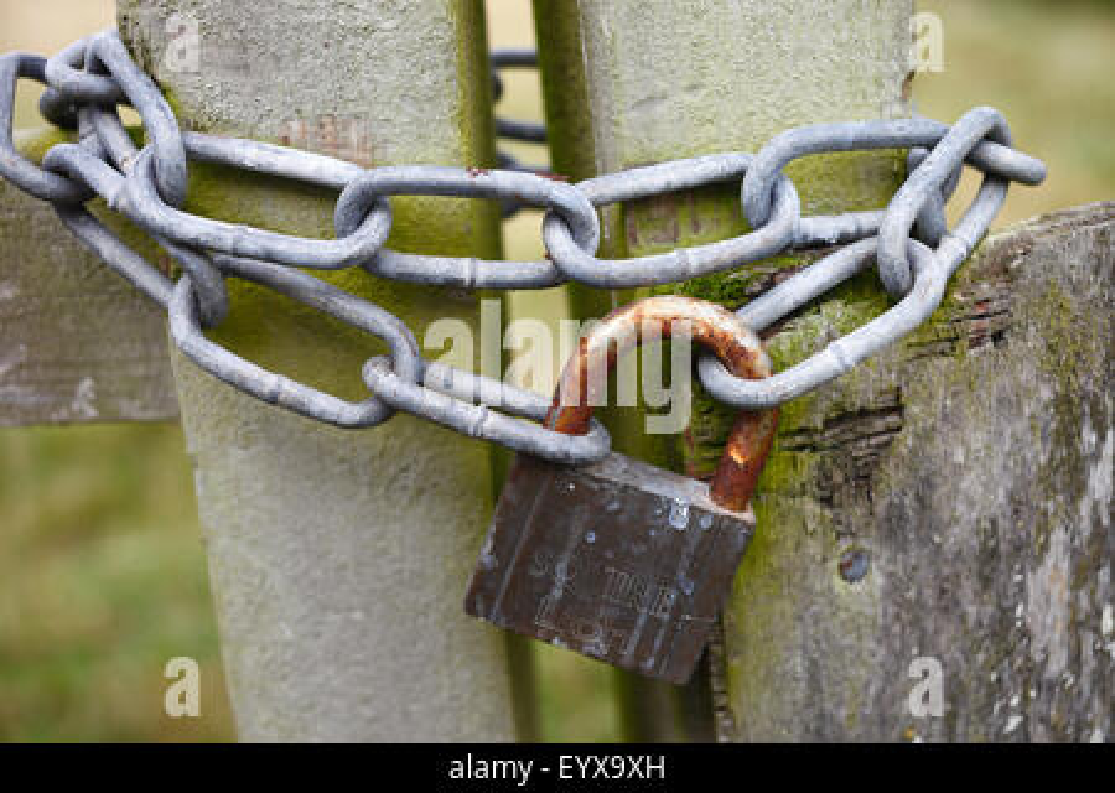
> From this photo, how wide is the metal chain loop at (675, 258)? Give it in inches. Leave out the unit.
0.9
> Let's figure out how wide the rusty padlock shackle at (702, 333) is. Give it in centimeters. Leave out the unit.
4.2
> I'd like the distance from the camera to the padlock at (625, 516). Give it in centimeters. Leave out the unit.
30.2
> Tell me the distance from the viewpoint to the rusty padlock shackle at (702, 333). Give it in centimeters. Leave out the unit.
29.0
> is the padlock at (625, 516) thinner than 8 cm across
yes
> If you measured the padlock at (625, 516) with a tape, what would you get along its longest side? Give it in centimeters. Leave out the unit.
7.7
